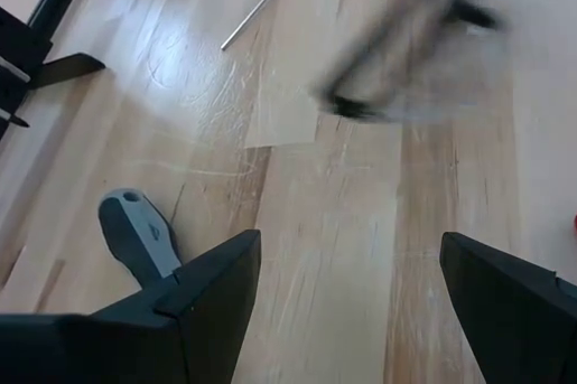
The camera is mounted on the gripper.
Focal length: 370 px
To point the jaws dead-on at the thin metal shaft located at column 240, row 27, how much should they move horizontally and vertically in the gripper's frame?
Left 67mm and up 75mm
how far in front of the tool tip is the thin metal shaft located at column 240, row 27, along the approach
184mm
